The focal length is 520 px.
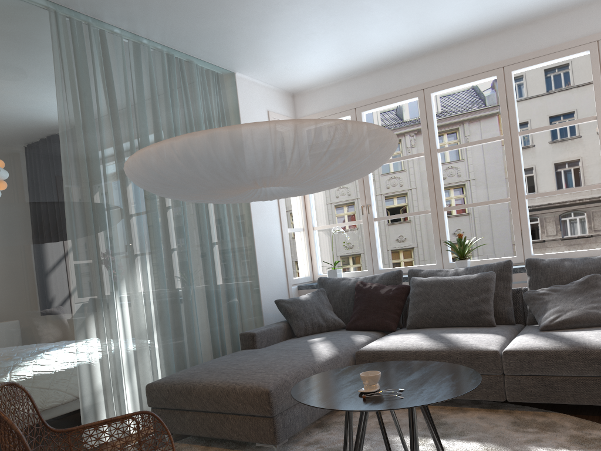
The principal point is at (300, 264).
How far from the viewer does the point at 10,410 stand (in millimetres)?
2054

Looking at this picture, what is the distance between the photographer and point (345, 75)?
198 inches

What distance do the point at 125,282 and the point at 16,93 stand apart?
4.16 ft

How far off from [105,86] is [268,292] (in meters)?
2.19

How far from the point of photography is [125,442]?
2357mm

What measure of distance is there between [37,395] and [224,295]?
1680 millimetres

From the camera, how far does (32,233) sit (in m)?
2.91

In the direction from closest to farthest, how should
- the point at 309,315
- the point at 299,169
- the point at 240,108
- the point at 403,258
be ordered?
the point at 299,169 → the point at 309,315 → the point at 240,108 → the point at 403,258

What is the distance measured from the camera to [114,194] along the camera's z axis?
11.2ft

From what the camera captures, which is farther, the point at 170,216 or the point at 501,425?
the point at 170,216

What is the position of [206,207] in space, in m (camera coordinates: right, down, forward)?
(-0.75, -0.46, 4.16)

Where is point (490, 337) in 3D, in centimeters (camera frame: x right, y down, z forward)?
(122, 47, 334)

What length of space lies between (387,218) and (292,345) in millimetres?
1800

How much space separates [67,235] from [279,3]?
80.5 inches

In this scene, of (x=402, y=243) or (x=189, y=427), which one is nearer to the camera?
(x=189, y=427)

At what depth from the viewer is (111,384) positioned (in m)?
3.26

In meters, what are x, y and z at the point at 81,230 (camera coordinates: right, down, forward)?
(-1.34, -0.21, 3.17)

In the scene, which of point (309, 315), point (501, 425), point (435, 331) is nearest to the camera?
point (501, 425)

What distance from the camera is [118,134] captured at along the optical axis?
3.48 metres

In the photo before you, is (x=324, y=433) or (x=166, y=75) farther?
(x=166, y=75)

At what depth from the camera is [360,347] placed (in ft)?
12.2

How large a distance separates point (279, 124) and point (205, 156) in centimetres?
35

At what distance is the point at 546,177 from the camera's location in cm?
5412
